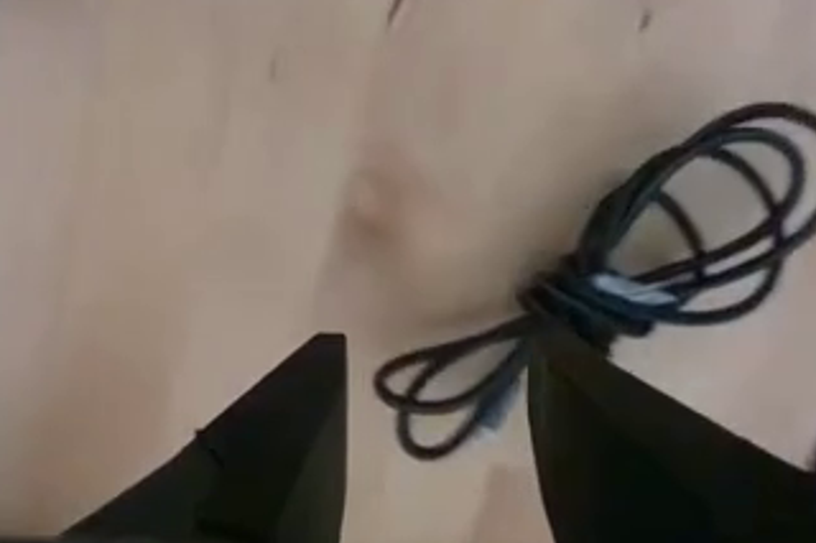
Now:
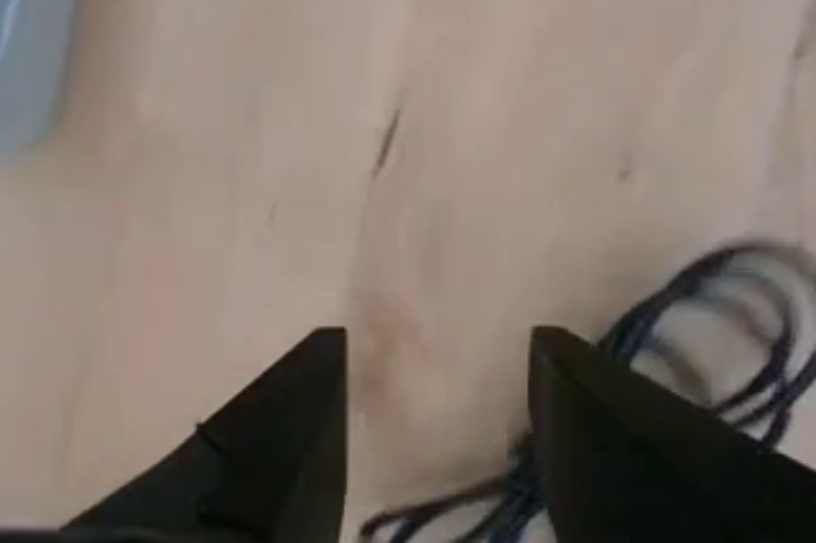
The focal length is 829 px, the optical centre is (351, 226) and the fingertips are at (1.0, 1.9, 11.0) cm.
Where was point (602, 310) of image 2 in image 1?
[612, 161]
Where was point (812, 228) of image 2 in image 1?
[815, 79]
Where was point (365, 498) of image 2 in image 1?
[376, 345]
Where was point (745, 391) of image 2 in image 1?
[741, 241]
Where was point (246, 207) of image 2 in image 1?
[245, 54]
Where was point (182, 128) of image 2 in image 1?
out of view
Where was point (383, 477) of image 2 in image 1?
[393, 324]
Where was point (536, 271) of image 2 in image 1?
[548, 124]
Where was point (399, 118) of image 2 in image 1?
out of view
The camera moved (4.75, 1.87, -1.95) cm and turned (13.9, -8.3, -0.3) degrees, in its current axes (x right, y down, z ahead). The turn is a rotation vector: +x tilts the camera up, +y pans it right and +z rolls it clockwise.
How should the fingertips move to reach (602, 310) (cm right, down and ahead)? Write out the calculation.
In image 1: (612, 161)
Lens distortion: small
Without the rotation = (612, 161) rotated by (-13.9, 8.3, 0.3) degrees = (755, 368)
Parallax in x = 755 − 602 = 153 px
Pixels from centre = 755 − 351 = 404 px
Depth = (focal length × move right − pixels from centre × move ahead) ÷ parallax = (829 × 4.75 − 404 × (-1.95)) ÷ 153 = (3937.75 − (-787.8)) ÷ 153 = 4725.55 ÷ 153 = 30.9 cm
Right of the camera = (x − centre x) × depth ÷ focal length = (602 − 351) × 30.9 ÷ 829 = 9.4 cm
Down from the camera = (y − centre y) × depth ÷ focal length = (310 − 226) × 30.9 ÷ 829 = 3.1 cm
Offset = (right, down, depth) − fingertips = (9.4, 3.1, 30.9) − (1.0, 1.9, 11.0) = (8.4, 1.2, 19.9) cm
Would closing now pinch that exact spot? no
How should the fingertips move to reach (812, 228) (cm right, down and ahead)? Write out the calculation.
In image 1: (815, 79)
Lens distortion: small
Without the rotation = (815, 79) rotated by (-13.9, 8.3, 0.3) degrees = (980, 281)
Parallax in x = 980 − 812 = 168 px
Pixels from centre = 980 − 351 = 629 px
Depth = (focal length × move right − pixels from centre × move ahead) ÷ parallax = (829 × 4.75 − 629 × (-1.95)) ÷ 168 = (3937.75 − (-1226.55)) ÷ 168 = 5164.3 ÷ 168 = 30.7 cm
Right of the camera ≈ 17.2 cm
Down from the camera ≈ 0.0 cm
Offset = (right, down, depth) − fingertips = (17.2, 0.0, 30.7) − (1.0, 1.9, 11.0) = (16.2, -1.9, 19.7) cm
Would closing now pinch that exact spot? no
